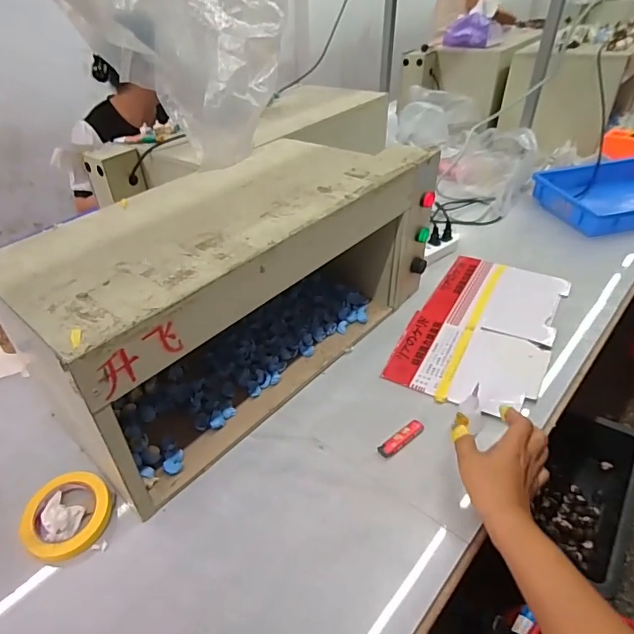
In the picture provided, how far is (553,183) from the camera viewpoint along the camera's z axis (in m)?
1.15

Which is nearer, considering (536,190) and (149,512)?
(149,512)

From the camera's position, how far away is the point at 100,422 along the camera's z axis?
434mm

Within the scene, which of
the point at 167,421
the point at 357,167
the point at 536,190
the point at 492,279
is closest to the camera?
the point at 167,421

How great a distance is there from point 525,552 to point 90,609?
0.47 metres

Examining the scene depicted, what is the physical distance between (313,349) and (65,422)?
42.6cm

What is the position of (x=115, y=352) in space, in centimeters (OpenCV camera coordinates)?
(-19.7, 3.4, 41.4)

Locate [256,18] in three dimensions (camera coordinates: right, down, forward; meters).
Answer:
(-0.060, -0.283, 0.431)

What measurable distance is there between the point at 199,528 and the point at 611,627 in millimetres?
422

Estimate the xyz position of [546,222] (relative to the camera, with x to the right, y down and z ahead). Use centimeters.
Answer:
(54.3, -22.5, 115.2)

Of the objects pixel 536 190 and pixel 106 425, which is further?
pixel 536 190

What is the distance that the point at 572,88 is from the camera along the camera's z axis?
133.2cm

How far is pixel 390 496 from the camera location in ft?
1.90

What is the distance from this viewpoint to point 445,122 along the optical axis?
4.442 feet

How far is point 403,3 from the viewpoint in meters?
2.43

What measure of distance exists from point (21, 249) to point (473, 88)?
1.39 metres

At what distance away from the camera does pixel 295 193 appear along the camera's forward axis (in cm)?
65.5

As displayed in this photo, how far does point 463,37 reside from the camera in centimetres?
146.1

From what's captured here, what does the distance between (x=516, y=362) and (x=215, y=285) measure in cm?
52.1

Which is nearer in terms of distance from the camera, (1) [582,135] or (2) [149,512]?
(2) [149,512]

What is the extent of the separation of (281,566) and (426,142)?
4.109 feet

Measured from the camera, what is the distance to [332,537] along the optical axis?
0.54 m

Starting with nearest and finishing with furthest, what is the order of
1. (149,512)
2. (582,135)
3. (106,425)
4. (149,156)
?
(106,425)
(149,512)
(149,156)
(582,135)
